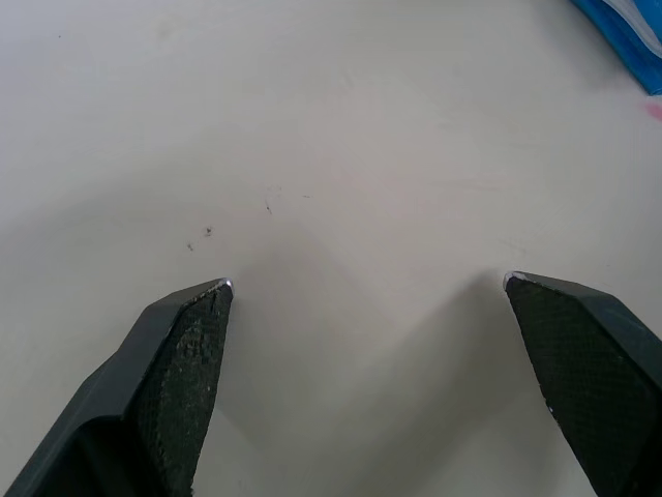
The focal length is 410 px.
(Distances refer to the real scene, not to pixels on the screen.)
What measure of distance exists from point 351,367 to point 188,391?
0.134 feet

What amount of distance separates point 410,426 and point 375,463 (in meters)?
0.011

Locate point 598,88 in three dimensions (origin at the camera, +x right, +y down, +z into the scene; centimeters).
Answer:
(10.0, -6.0, 15.2)

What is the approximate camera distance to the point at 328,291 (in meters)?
0.108

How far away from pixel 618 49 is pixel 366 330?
14.8 cm

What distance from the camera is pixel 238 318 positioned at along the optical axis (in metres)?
0.104

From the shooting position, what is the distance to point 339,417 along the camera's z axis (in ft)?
0.305

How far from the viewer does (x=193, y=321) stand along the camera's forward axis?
0.247 feet

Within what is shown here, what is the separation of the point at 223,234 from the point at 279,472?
63 millimetres

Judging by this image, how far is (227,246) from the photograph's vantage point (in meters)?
0.115

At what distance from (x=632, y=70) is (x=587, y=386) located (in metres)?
0.140

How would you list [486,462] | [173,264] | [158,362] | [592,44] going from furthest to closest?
1. [592,44]
2. [173,264]
3. [486,462]
4. [158,362]

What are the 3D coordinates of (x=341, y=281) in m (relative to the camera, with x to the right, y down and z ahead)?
(0.003, 0.009, 0.110)

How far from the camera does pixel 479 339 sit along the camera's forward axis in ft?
0.333

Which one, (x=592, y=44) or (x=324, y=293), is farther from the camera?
(x=592, y=44)

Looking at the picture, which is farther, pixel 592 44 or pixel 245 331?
pixel 592 44

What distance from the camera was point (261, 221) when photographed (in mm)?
118

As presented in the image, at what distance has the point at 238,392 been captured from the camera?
95 millimetres

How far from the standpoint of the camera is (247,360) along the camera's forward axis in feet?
0.326

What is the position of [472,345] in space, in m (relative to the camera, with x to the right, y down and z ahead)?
(0.035, 0.024, 0.101)

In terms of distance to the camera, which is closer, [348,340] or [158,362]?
[158,362]

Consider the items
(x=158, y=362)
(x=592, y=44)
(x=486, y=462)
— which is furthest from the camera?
(x=592, y=44)

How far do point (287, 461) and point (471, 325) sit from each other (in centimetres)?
5.5
